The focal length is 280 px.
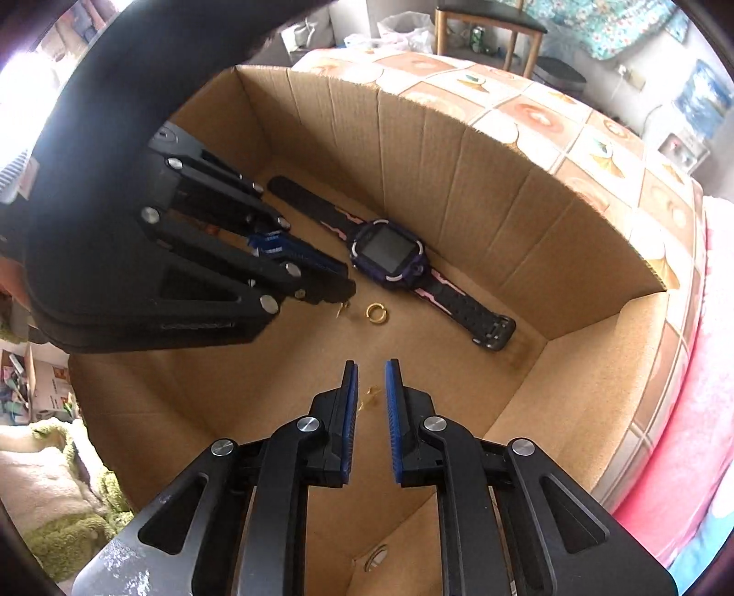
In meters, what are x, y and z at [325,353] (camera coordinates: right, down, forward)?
(-0.030, 0.033, 0.171)

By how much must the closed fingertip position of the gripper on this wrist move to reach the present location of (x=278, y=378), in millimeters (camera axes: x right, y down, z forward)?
(-62, 14, 40)

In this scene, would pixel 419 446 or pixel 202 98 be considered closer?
pixel 419 446

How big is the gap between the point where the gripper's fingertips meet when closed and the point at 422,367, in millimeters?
46

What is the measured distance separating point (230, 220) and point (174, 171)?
0.039 metres

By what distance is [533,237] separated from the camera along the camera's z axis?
0.115 m

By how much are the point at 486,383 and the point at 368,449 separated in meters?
0.082

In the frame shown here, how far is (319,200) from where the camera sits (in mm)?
197

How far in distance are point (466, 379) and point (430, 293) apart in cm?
5.8

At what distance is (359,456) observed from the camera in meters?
0.151

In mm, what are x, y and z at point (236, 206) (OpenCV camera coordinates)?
(-62, -42, 113)

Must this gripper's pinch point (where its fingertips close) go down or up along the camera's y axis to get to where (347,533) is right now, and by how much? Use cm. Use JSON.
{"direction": "down", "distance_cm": 11.3}

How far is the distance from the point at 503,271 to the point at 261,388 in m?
0.166

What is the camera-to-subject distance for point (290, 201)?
200mm

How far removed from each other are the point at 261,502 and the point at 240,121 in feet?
0.829

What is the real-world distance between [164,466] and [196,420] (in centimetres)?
5.7

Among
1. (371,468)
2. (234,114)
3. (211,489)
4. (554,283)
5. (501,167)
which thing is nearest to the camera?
(211,489)

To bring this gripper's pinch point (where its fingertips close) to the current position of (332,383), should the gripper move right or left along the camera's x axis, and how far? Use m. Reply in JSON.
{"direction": "left", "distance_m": 0.026}

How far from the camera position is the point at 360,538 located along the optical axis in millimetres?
134

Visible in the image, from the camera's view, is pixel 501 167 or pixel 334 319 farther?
pixel 334 319

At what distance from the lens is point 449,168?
12.0 cm

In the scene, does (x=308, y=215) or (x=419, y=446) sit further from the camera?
(x=308, y=215)

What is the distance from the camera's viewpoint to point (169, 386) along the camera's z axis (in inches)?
6.29

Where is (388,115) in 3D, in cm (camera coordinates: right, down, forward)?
(0.7, -9.0, 11.7)

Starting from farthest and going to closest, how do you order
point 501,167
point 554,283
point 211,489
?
point 554,283
point 501,167
point 211,489

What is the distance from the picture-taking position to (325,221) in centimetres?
19.0

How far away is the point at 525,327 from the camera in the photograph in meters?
0.168
